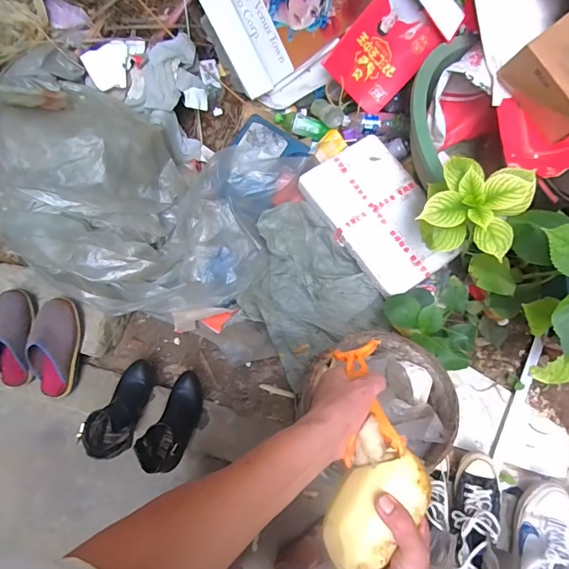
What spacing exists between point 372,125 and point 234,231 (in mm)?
520

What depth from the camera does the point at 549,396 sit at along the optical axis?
3.752 ft

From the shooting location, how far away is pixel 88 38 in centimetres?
119.0

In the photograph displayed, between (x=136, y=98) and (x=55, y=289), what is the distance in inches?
22.56

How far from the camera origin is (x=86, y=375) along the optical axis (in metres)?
1.099

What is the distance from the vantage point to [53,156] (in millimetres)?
1034

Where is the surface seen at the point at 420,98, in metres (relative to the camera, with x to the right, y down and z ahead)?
(0.355, -0.486, 1.078)

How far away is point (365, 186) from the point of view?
1181mm

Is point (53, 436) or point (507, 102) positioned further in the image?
point (53, 436)

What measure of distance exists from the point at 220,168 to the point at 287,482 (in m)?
1.012

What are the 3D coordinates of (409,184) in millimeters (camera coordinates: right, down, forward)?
(356, -286, 1183)

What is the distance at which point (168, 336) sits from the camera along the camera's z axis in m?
1.160

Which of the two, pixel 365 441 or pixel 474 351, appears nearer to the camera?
pixel 365 441

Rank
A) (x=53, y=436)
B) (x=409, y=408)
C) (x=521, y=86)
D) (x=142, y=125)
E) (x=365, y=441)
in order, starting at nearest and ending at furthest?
1. (x=365, y=441)
2. (x=409, y=408)
3. (x=521, y=86)
4. (x=142, y=125)
5. (x=53, y=436)

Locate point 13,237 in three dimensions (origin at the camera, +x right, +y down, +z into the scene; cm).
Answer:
(-76.5, -13.2, 117.3)

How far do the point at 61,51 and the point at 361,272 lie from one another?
1.018m

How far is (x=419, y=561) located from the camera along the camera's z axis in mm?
373

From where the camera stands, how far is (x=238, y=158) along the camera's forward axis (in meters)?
1.173

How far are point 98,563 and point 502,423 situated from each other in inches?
41.76

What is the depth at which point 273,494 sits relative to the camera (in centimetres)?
37.4

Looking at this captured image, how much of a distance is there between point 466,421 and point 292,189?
2.580 ft

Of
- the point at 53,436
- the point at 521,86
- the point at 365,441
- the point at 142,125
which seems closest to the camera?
the point at 365,441

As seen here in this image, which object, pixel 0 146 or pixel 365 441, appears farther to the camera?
pixel 0 146
